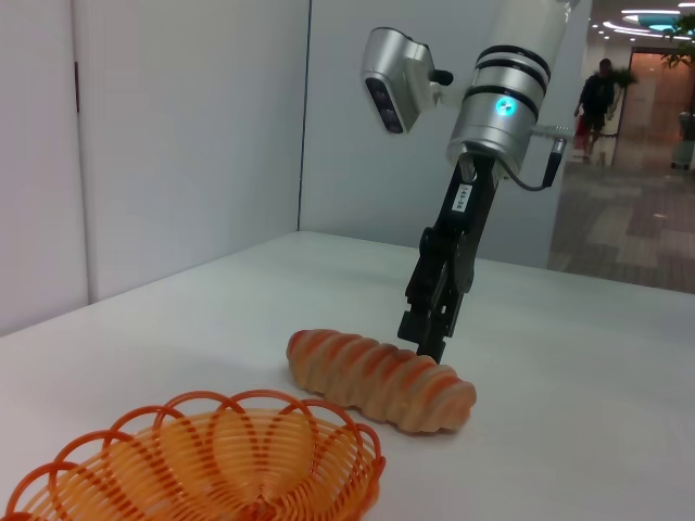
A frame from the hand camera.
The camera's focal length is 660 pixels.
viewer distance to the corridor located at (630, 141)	300.7 cm.
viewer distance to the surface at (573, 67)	74.0 cm.
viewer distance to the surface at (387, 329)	57.5 cm.
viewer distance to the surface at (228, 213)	74.8 cm.
